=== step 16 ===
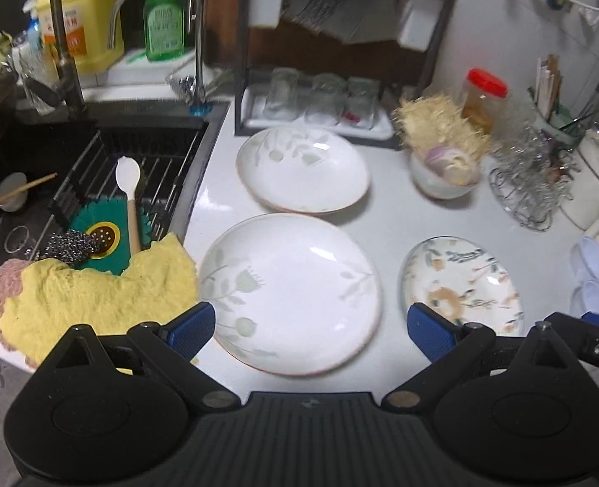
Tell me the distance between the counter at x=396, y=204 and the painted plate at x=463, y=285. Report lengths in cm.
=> Roughly 15.5 centimetres.
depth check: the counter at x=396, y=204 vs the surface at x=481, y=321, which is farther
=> The counter at x=396, y=204.
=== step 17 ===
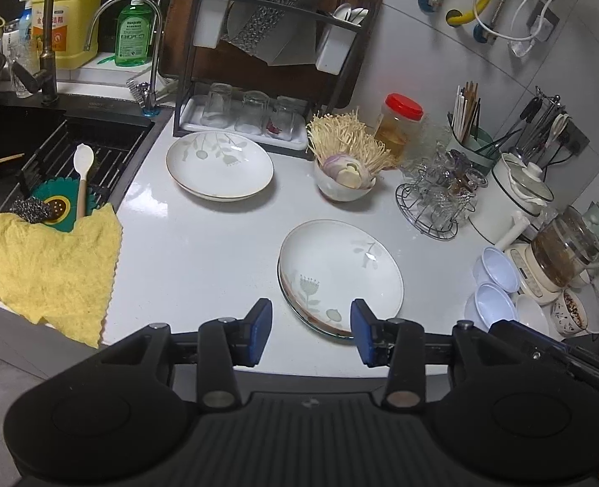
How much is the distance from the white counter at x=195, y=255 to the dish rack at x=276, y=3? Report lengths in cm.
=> Roughly 40.6 centimetres.
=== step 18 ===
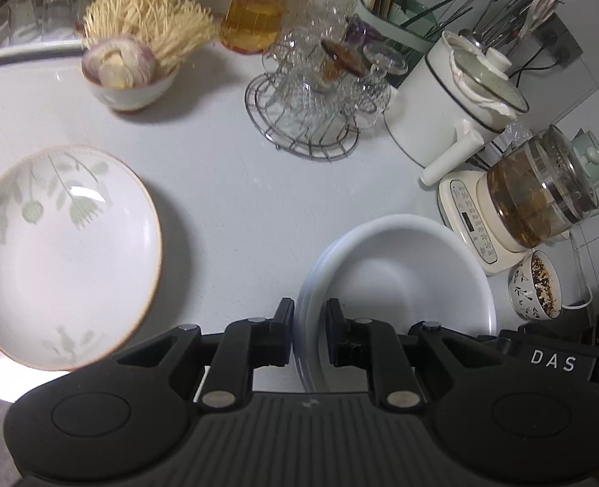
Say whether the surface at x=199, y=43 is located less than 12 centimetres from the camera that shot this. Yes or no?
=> No.
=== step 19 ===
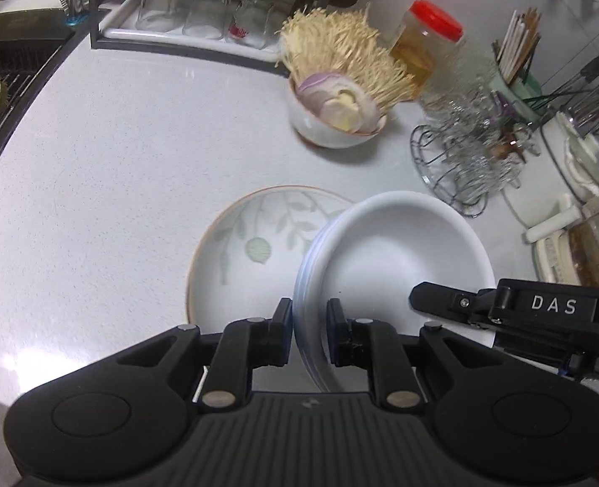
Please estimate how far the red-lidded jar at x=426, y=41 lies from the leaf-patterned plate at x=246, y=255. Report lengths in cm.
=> Roughly 40.8 centimetres.
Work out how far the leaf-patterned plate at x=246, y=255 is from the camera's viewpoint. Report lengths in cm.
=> Roughly 24.6 centimetres.
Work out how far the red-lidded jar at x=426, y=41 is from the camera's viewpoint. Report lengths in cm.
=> Roughly 37.3 centimetres.
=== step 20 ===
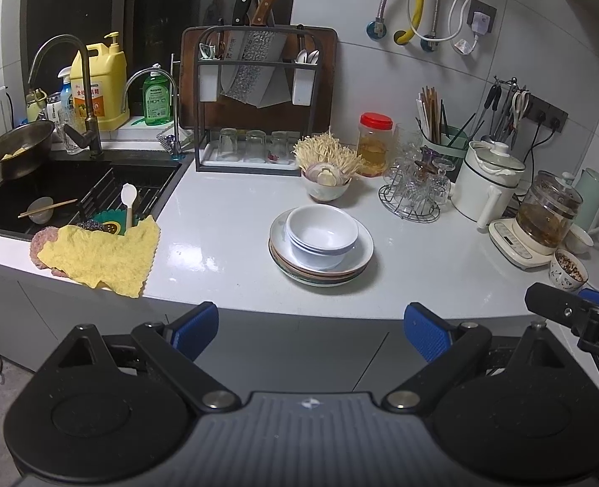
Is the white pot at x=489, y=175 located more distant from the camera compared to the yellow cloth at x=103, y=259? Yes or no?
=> Yes.
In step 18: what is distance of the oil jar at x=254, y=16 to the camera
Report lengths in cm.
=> Roughly 37.0 centimetres.
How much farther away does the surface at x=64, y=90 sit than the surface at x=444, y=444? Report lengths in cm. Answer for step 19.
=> Roughly 21.3 centimetres.
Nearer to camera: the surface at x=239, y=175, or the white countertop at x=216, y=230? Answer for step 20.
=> The white countertop at x=216, y=230.
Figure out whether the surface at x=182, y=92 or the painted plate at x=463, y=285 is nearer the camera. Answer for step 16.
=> The painted plate at x=463, y=285.
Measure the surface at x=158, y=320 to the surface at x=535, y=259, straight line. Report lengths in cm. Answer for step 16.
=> Roughly 56.9 centimetres.
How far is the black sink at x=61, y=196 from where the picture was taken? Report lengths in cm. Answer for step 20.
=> Roughly 86.2 centimetres.
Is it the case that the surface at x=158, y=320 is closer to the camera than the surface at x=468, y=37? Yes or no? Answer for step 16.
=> Yes.
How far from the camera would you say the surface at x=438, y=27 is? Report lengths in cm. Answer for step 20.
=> Roughly 64.8 centimetres.
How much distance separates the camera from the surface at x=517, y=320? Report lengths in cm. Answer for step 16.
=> Roughly 32.0 centimetres.
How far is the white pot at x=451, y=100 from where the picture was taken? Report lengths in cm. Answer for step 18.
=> Roughly 35.3 centimetres.
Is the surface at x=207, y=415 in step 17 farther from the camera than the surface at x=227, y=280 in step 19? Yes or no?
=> No.
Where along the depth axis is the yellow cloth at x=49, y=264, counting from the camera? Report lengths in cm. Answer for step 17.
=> Roughly 31.5 centimetres.
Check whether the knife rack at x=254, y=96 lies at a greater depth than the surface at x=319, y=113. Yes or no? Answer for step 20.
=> No.
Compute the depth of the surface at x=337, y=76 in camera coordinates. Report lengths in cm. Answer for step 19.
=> Roughly 26.8 centimetres.
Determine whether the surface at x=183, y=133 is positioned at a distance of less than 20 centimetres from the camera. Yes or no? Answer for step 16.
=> No.
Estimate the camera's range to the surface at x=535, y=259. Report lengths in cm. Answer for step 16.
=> Roughly 42.8 centimetres.
